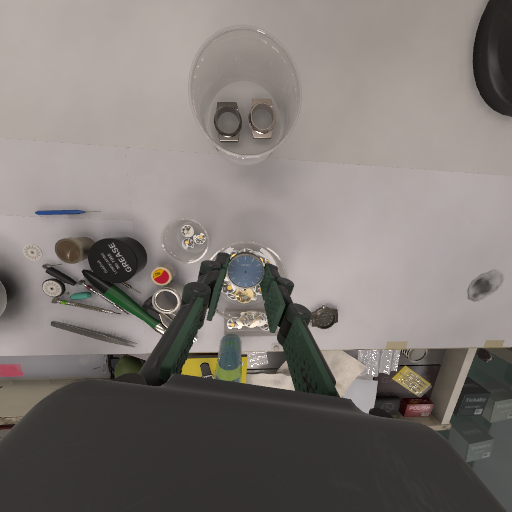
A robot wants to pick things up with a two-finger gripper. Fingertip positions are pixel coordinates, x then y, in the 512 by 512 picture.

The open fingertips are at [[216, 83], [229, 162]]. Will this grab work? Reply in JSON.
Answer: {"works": true}

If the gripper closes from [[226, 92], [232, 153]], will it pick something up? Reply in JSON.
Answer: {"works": true}

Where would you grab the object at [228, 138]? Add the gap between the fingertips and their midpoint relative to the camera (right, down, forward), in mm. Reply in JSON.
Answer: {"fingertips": [[218, 153], [237, 93]], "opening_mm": 71, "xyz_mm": [-35, -164, 228]}

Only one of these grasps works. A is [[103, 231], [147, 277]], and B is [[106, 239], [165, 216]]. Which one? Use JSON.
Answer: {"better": "A", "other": "finger_hits_object"}

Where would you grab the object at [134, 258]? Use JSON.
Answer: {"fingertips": [[108, 230], [138, 283]]}

